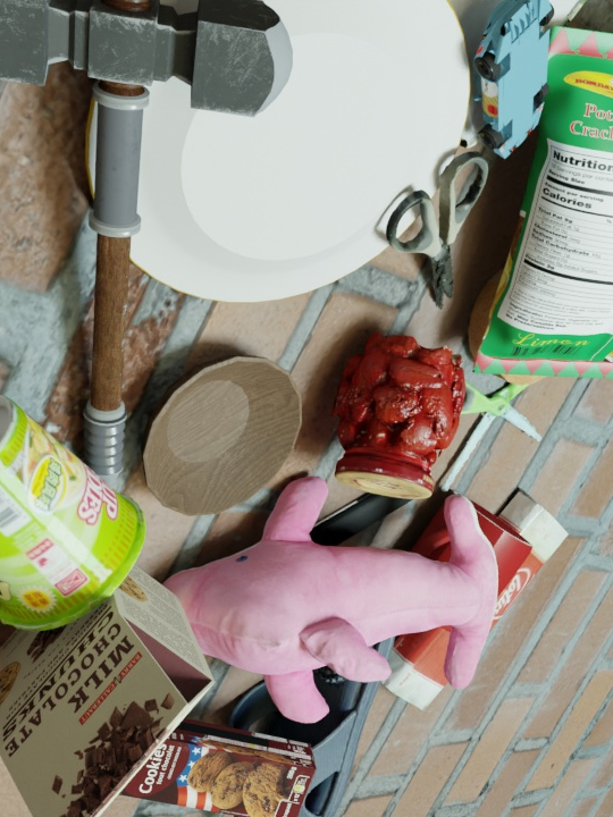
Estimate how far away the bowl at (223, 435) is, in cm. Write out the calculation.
Endpoints: (147, 436), (298, 435)
True size ≈ 9.8 cm
Apparent size = √((298 − 147)² + (436 − 435)²) = 151 px
Focal length ≈ 1040 px
Depth = focal length × true size ÷ apparent size = 1040 × 9.8 ÷ 151 = 67.5 cm
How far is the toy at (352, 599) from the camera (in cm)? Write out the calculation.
Endpoints: (164, 587), (498, 587)
True size ≈ 23.8 cm
Apparent size = 498 − 164 = 334 px
Depth = focal length × true size ÷ apparent size = 1040 × 23.8 ÷ 334 = 74.1 cm
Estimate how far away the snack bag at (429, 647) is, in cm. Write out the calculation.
Endpoints: (534, 500), (384, 684)
True size ≈ 22.4 cm
Apparent size = √((534 − 384)² + (684 − 500)²) = 237 px
Depth = focal length × true size ÷ apparent size = 1040 × 22.4 ÷ 237 = 98.3 cm
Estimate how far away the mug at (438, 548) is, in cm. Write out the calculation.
Endpoints: (431, 518), (520, 568)
True size ≈ 8.6 cm
Apparent size = √((520 − 431)² + (568 − 518)²) = 102 px
Depth = focal length × true size ÷ apparent size = 1040 × 8.6 ÷ 102 = 87.7 cm
